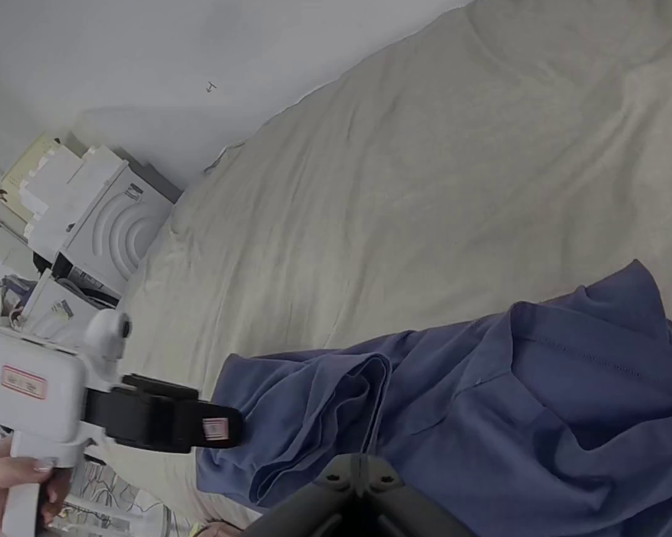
How far does the point at (x=506, y=488) lie from the point of view of this shot (inches)?
5.2 inches
If I'm looking through this camera, how far away is the point at (x=566, y=329) (inches)?
5.7 inches
Seen from the camera, which is farther off, the point at (x=499, y=527) or the point at (x=332, y=527)?
the point at (x=499, y=527)
Check which of the point at (x=189, y=282) and the point at (x=147, y=436) is farther from the camera.
the point at (x=189, y=282)
How far is the point at (x=471, y=6) from me, looking through this camera (inches)?
28.4 inches
Find the distance between the point at (x=506, y=488) and the point at (x=471, y=6). Report lengths in inches.
40.5 inches
